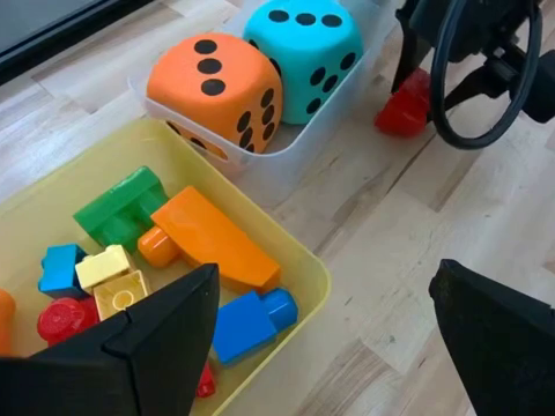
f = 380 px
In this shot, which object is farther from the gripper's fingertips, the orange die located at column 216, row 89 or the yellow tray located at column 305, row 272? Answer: the orange die
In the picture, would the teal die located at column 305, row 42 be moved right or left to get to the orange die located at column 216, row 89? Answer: left
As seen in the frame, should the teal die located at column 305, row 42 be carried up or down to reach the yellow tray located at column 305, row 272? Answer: down
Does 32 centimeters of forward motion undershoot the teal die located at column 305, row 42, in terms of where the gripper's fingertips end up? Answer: no
